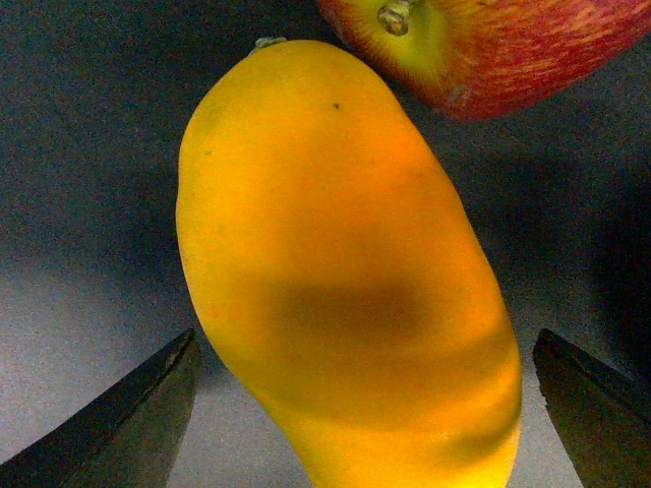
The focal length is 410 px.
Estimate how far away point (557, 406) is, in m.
0.091
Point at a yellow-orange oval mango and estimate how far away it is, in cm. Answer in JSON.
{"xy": [346, 255], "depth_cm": 7.2}
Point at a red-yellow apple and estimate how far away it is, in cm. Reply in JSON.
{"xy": [498, 52], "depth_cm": 6.8}
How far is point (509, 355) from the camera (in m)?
0.080
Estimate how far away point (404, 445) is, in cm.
7.2
